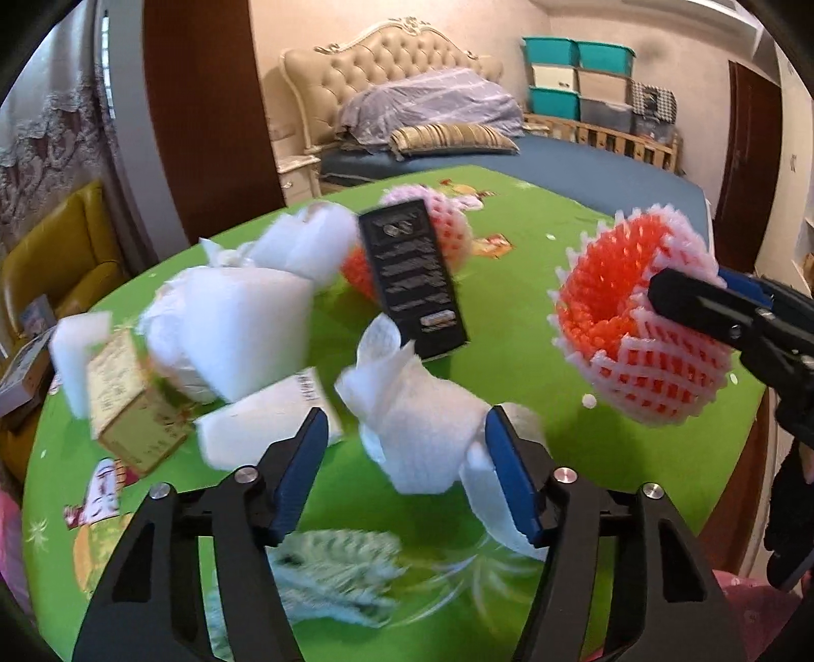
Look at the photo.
To get to the black box at (410,278), which way along the depth axis does the teal patterned rag move, closer to the camera or farther from it? Answer: farther
The crumpled white paper towel at (423,428) stays where it is. Does the black box at (410,278) need to move up or down in the image to get there? Answer: down
Quick check: is the black box at (410,278) too wide for fingers that open to 2 cm? Answer: Yes.
To be placed on the crumpled white paper towel at (423,428), does the teal patterned rag have to go down or up in the frame? Answer: up
